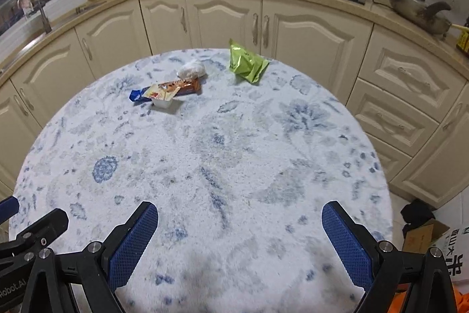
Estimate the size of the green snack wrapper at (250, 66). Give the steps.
Real size ≈ 5.8 cm
Edges: (230, 54), (262, 73)
Size in the image = sqrt((262 - 230)^2 + (73 - 54)^2) = 37 px
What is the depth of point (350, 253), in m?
0.073
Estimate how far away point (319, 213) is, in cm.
17.6
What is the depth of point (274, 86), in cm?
29.6
